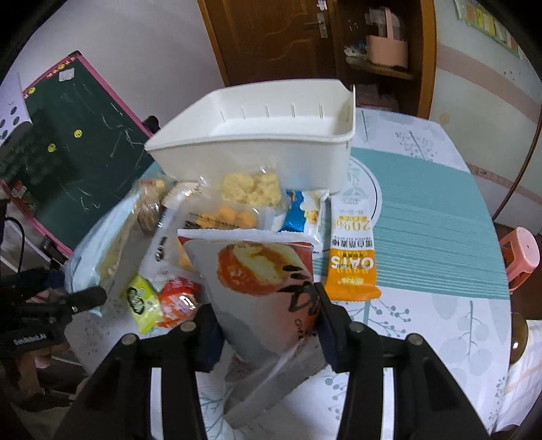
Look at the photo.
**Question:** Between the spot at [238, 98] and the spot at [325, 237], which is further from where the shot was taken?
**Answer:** The more distant is the spot at [238, 98].

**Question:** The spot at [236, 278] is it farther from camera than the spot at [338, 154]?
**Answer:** No.

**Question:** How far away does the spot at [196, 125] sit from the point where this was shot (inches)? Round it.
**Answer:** Depth: 14 inches.

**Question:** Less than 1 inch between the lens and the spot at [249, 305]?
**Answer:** No.

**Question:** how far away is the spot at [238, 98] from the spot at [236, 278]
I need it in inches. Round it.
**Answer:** Estimated: 17 inches.

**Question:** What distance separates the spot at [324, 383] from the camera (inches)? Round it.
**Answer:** Depth: 5 inches.

